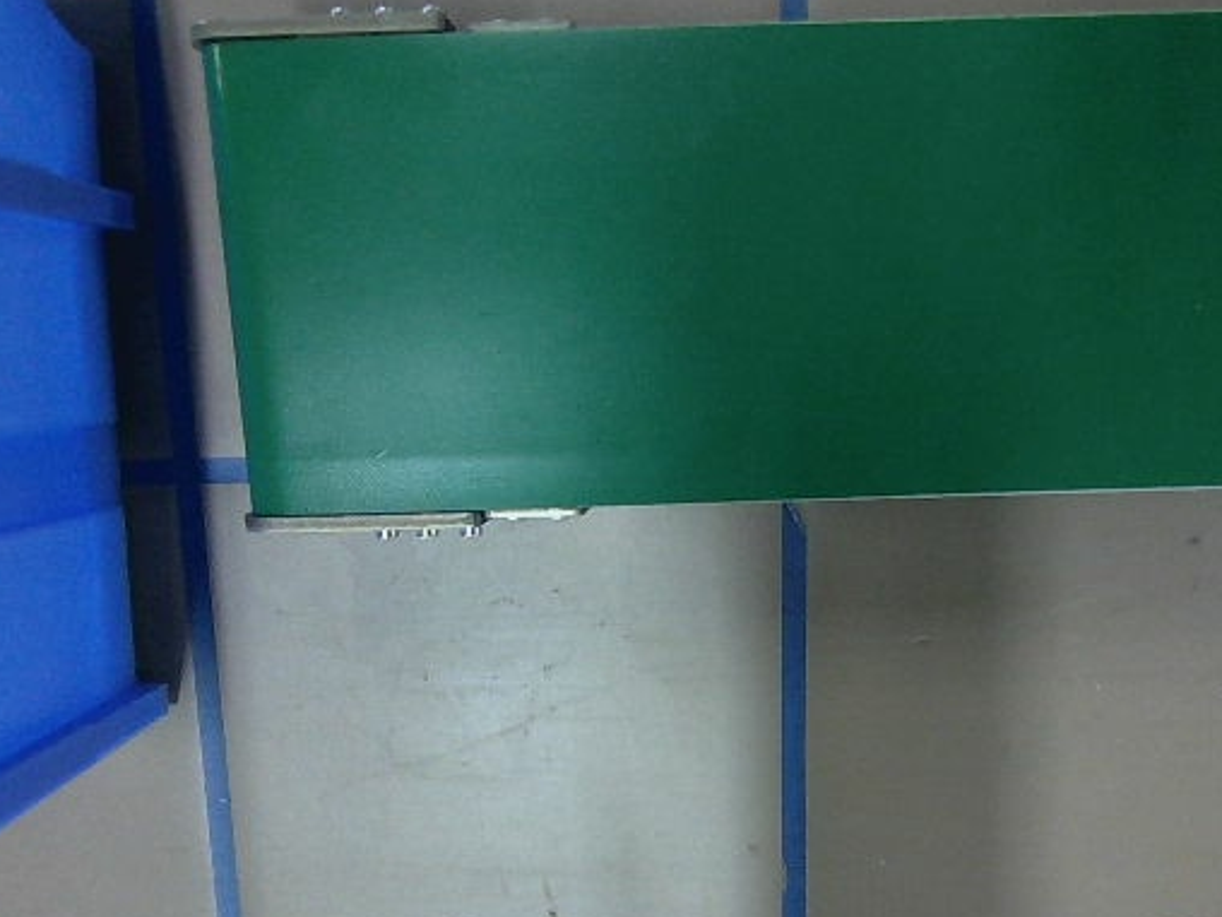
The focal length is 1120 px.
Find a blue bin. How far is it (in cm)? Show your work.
Pixel: (54, 701)
Opposite edges: (63, 30), (63, 783)
Size in pixels = 783 - 30 = 753 px
Real size ~ 26.0 cm
Depth = focal length * real size / size in pixels = 1120 * 26.0 / 753 = 38.7 cm
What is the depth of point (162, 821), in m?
0.467
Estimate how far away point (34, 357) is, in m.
0.375
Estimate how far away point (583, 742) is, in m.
0.463
